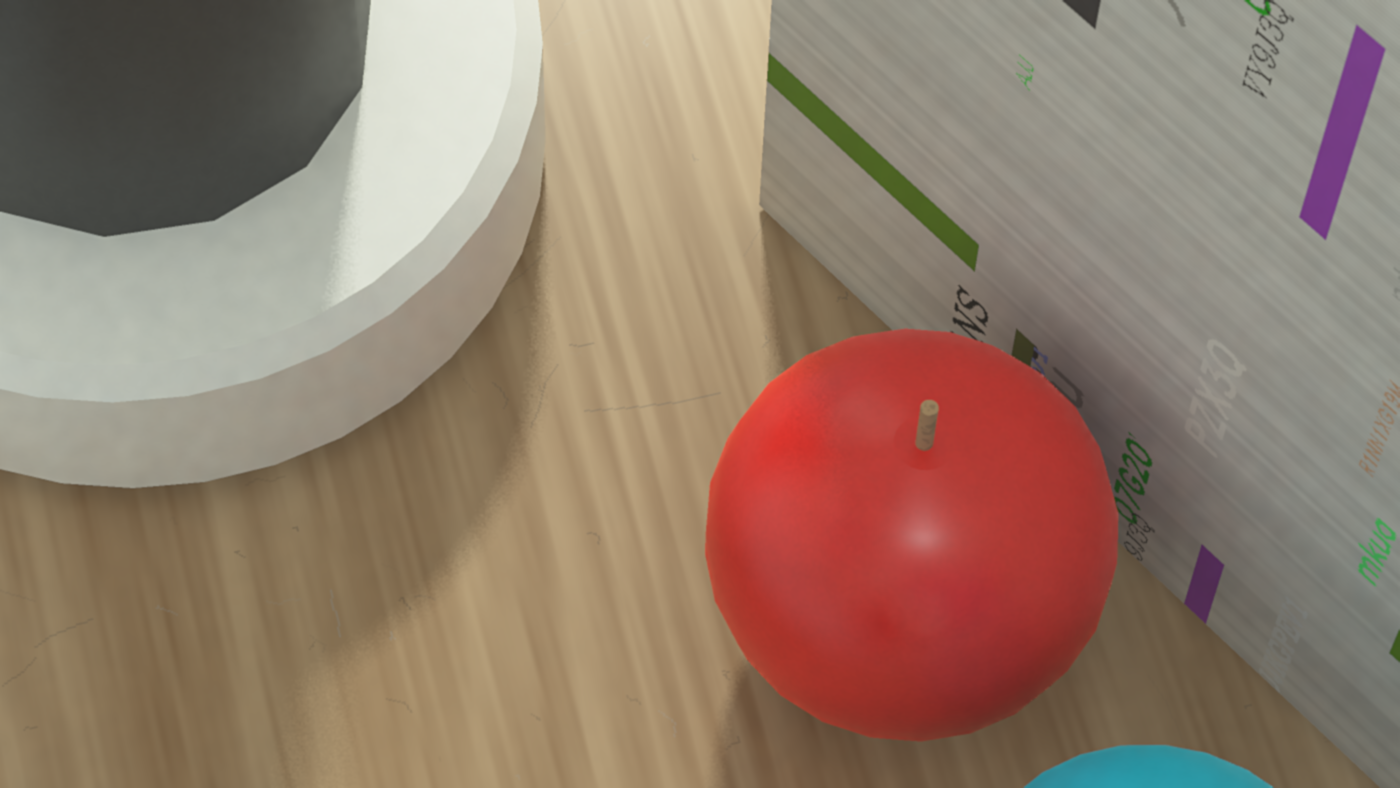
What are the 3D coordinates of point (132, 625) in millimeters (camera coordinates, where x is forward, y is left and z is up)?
(569, 86, -35)

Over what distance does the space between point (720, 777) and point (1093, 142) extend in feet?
0.382

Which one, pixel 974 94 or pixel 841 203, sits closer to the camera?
pixel 974 94

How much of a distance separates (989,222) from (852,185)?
1.39 inches

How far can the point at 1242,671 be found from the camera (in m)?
0.569

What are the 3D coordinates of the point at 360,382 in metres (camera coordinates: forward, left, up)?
(0.572, 0.052, 0.002)

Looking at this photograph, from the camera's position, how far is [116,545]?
57.6cm

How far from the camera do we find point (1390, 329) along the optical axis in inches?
18.73

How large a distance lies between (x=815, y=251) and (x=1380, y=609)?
0.121 meters

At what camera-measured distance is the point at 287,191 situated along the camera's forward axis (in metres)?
0.567

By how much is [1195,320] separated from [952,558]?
0.154 feet

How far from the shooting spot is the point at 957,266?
0.564 metres

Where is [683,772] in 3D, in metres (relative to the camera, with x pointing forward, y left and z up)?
(0.559, 0.002, -0.057)

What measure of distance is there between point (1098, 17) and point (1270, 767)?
5.27 inches

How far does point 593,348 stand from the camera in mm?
595

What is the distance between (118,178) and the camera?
549 millimetres

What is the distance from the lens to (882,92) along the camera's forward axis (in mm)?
548

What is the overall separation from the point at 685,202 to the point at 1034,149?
0.328ft

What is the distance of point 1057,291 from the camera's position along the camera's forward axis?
0.543m
